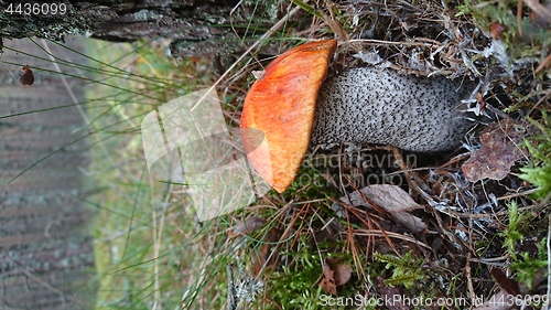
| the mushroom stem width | 4.6 cm |
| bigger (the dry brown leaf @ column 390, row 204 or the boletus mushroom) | the boletus mushroom |
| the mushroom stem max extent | 9.6 cm |
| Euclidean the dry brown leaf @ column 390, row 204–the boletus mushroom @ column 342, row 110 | 8.1 cm |
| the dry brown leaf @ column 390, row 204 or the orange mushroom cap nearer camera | the orange mushroom cap |
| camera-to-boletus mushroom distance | 37.6 cm |
